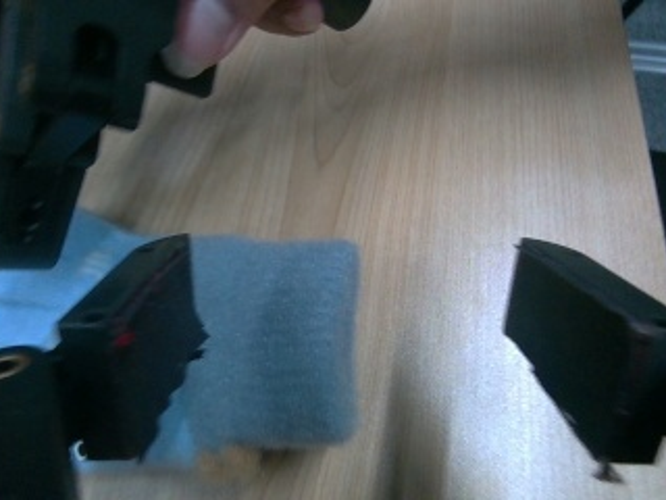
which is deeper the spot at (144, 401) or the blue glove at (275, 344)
the blue glove at (275, 344)
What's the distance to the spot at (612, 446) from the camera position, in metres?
0.071 m
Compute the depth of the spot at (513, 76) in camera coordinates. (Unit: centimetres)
20.8 cm
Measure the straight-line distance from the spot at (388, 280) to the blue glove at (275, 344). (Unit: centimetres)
5.2 cm
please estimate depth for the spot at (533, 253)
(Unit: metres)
0.090 m
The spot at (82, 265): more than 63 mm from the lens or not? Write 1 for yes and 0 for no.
1
